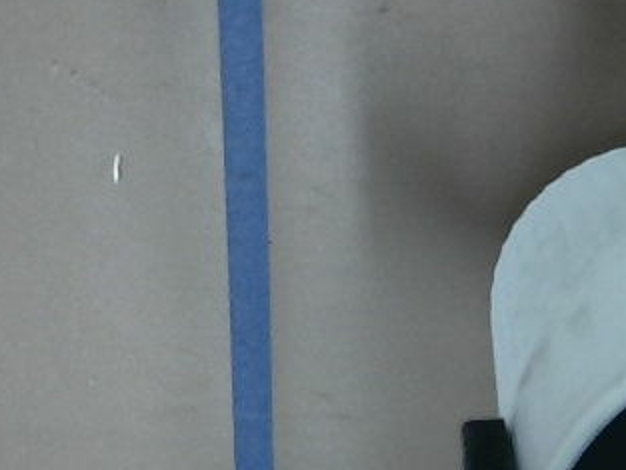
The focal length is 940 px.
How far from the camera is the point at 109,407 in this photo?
0.247 m

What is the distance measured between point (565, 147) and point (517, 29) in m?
0.029

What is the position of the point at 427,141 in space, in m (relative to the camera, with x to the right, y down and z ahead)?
(0.026, -0.021, 0.210)

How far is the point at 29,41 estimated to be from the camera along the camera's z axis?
8.52 inches

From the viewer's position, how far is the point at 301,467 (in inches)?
9.66

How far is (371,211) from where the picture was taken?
0.716 ft

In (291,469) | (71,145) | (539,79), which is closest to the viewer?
(539,79)

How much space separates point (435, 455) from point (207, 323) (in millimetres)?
66

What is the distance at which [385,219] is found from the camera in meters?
0.219

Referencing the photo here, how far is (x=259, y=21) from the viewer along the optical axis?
0.679ft

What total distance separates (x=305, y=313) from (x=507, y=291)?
0.053 m

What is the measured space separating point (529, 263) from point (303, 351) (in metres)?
0.068

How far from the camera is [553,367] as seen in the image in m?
0.144

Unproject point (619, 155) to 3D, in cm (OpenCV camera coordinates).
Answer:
(6.9, -1.8, 20.3)

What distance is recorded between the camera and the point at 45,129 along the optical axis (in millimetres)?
223

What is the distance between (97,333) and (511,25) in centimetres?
12.5

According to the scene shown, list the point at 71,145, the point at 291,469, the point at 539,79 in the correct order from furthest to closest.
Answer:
the point at 291,469 → the point at 71,145 → the point at 539,79

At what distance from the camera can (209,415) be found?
0.244 m

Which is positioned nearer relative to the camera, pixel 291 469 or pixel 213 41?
pixel 213 41

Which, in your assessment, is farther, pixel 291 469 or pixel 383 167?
pixel 291 469

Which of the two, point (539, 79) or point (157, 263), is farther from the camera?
point (157, 263)

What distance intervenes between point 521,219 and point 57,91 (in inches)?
4.31

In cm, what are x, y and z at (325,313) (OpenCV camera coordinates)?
(0.3, 1.9, 22.9)
